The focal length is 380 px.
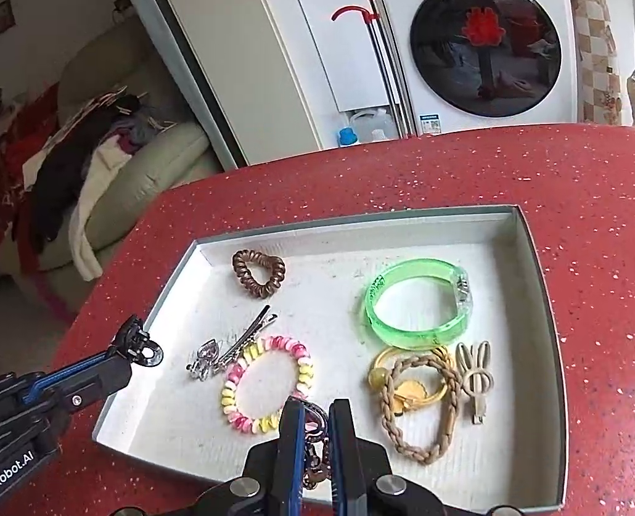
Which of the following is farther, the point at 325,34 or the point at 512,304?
the point at 325,34

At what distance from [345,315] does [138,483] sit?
0.198 m

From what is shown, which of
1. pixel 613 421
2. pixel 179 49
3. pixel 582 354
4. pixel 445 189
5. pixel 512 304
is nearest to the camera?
pixel 613 421

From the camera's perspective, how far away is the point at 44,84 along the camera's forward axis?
1.896 metres

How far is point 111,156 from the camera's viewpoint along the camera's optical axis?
3.470 feet

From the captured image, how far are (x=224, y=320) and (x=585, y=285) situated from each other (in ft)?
0.938

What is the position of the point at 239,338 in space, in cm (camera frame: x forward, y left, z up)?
(27.4, 5.8, -5.9)

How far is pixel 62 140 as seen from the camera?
1.029 metres

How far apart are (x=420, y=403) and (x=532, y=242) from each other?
0.129 metres

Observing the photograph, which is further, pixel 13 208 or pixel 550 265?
pixel 13 208

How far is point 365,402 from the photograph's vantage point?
0.213m

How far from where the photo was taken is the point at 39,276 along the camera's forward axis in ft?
3.717

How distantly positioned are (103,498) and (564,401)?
12.30 inches

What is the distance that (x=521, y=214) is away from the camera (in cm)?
24.5

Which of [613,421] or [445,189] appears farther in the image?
[445,189]

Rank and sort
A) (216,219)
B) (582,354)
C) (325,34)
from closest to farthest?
(582,354)
(216,219)
(325,34)

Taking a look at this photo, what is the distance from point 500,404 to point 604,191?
0.830 ft

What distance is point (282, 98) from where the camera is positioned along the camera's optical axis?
1.029 m

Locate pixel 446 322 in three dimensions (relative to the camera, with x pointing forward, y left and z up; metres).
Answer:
(0.238, -0.085, -0.041)

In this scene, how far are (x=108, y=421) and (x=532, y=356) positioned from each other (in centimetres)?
29.2

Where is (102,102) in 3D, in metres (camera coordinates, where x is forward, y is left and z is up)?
(1.112, 0.745, 0.584)

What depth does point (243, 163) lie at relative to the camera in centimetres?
123.1

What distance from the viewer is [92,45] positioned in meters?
1.295
